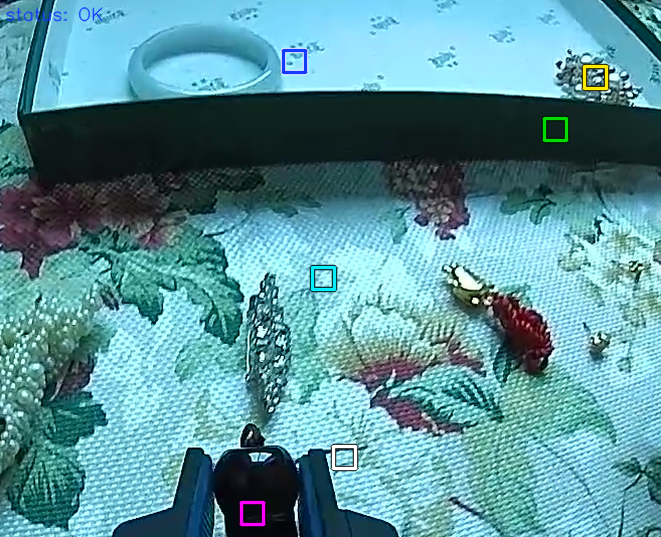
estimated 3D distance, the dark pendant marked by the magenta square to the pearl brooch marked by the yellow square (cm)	29.2
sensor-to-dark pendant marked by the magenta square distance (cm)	10.8
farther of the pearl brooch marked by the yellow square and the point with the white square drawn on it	pearl brooch marked by the yellow square
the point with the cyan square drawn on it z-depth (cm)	21.2
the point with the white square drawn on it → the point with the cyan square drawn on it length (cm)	6.4
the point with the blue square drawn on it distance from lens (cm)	29.1
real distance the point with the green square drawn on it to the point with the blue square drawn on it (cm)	12.7
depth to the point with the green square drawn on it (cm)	25.6
